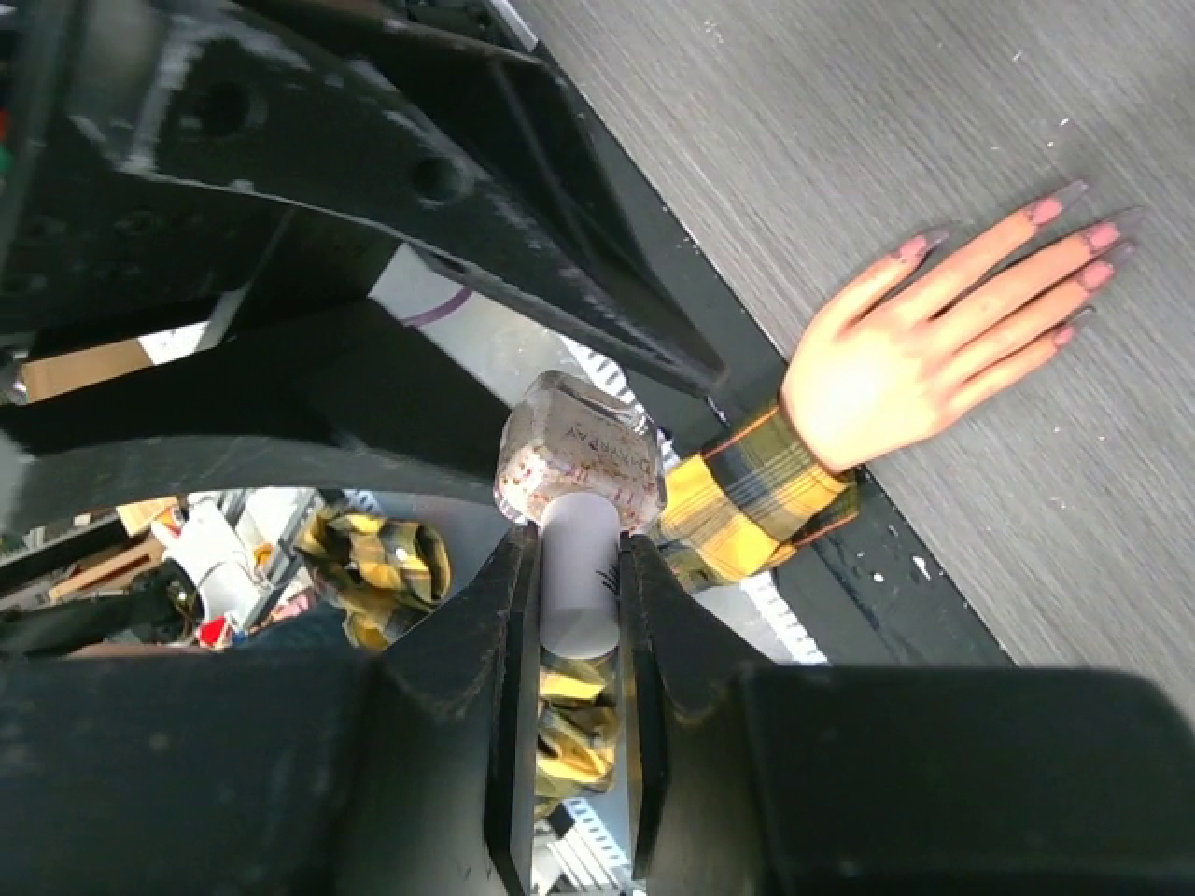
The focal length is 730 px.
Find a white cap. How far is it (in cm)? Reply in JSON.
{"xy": [581, 585], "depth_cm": 13.0}
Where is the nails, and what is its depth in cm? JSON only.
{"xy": [1102, 236], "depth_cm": 30.7}
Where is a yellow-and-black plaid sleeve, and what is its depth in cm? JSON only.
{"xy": [747, 490], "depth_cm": 41.4}
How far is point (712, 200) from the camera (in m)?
0.417
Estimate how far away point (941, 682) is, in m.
0.033
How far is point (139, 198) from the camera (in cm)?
10.4
